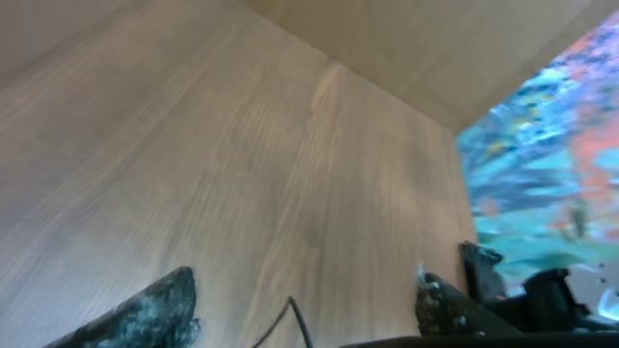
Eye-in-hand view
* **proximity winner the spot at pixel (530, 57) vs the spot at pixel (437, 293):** The spot at pixel (437, 293).
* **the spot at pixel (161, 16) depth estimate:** 23.2 in.
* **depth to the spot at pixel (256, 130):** 21.1 in.
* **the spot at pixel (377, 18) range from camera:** 29.1 in.
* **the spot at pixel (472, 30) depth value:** 28.4 in.
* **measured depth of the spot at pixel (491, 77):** 31.0 in.
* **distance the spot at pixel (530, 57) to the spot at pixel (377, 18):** 14.8 in.
